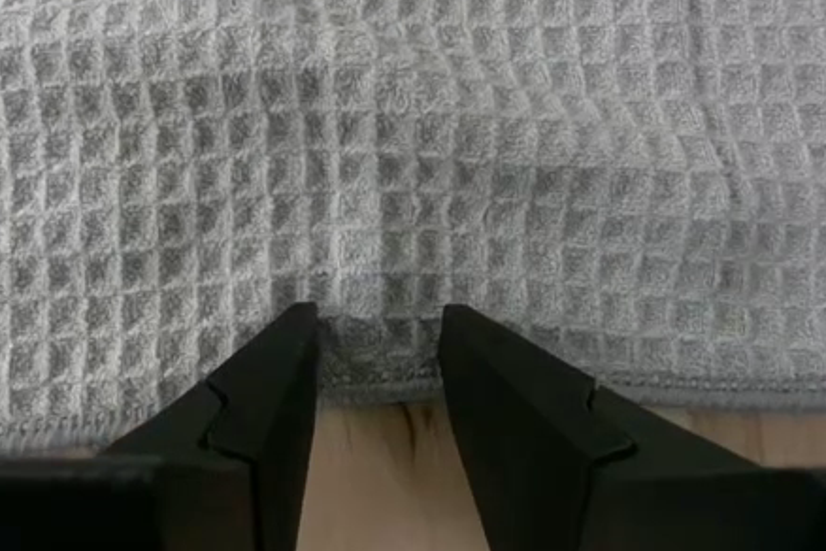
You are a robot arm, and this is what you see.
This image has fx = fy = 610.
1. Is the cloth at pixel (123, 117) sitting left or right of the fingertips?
Left
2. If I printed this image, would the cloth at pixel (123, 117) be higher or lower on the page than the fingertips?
Higher
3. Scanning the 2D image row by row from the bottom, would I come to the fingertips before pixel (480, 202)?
Yes
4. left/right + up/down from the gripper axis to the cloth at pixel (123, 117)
Left: 46 mm, then up: 38 mm
